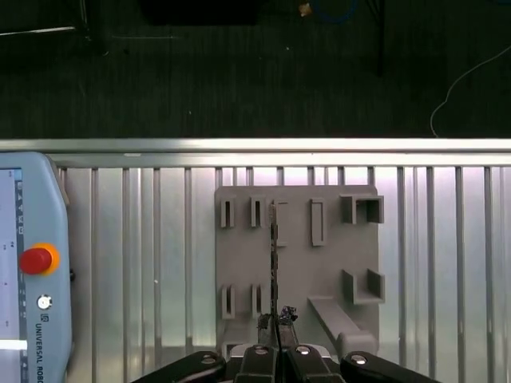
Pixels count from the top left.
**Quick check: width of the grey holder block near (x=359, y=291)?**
48 mm.

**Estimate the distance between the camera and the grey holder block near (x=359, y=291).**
393 mm.

